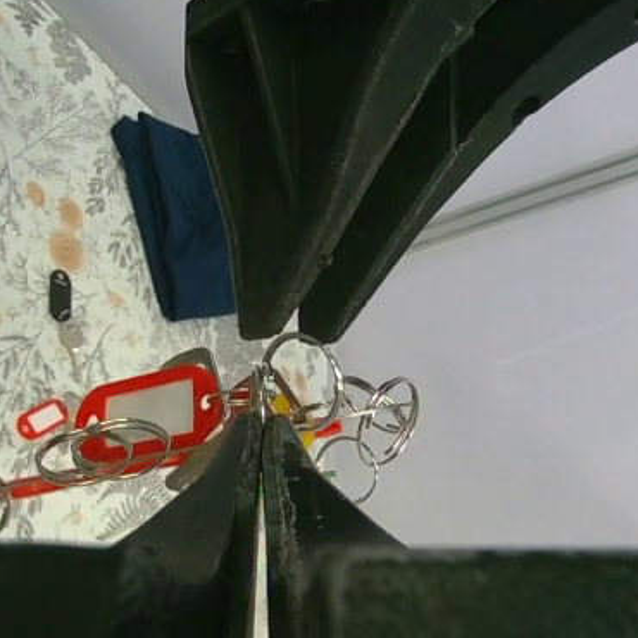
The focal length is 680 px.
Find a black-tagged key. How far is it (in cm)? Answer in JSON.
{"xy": [61, 300], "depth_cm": 57.4}
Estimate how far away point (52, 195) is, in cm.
59.9
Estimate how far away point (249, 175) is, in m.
0.174
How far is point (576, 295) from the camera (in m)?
0.840
